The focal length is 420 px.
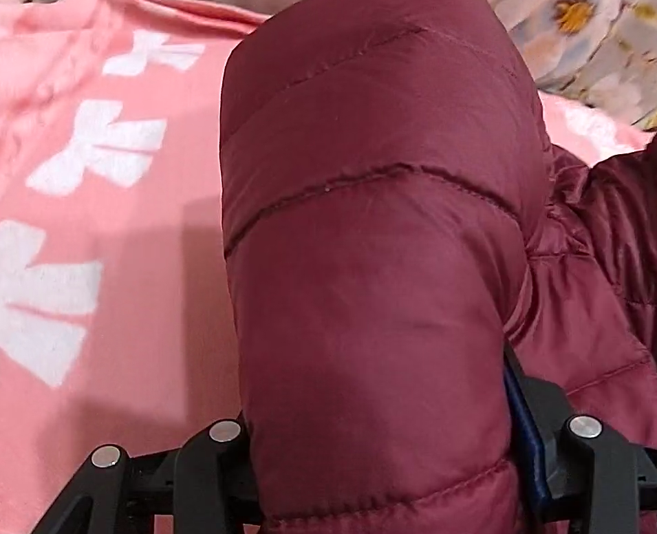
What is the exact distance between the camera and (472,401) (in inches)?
2.90

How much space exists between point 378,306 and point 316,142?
40mm

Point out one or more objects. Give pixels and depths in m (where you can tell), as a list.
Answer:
- pink bed cover [23, 272]
- maroon quilted puffer jacket [377, 272]: 0.078 m

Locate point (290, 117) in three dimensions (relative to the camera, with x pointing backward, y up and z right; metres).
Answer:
(-0.097, 0.035, -0.010)

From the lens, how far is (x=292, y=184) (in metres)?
0.090

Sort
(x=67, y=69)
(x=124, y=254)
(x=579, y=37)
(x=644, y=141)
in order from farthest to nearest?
(x=644, y=141) > (x=579, y=37) > (x=67, y=69) > (x=124, y=254)

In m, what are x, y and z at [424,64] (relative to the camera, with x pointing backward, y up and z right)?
(-0.093, 0.050, 0.022)

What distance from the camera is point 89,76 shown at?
0.313 meters

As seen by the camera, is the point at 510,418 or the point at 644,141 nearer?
the point at 510,418

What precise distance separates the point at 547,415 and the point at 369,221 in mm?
57

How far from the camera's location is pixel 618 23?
1.382 ft

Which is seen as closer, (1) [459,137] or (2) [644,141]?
(1) [459,137]

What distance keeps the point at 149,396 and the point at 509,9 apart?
510 millimetres

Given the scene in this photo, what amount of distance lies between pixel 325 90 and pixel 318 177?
0.025 m

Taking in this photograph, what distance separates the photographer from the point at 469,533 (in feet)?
0.207

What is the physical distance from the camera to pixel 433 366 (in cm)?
7.3

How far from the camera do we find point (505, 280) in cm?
9.3

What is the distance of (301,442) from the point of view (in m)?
0.072
